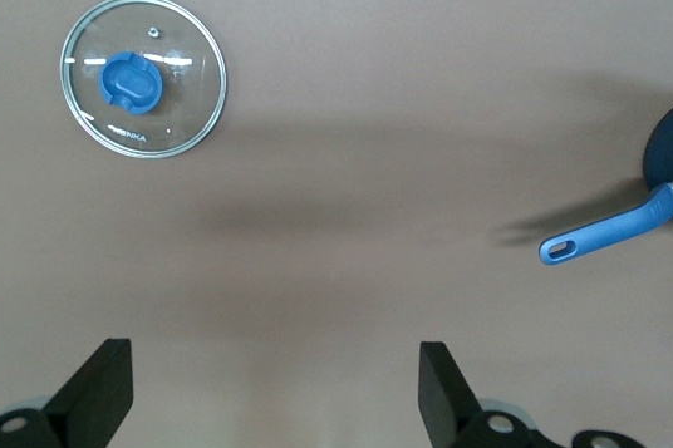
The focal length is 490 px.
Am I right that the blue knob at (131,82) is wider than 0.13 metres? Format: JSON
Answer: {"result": false}
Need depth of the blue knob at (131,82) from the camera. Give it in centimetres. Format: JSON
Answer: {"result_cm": 46.4}
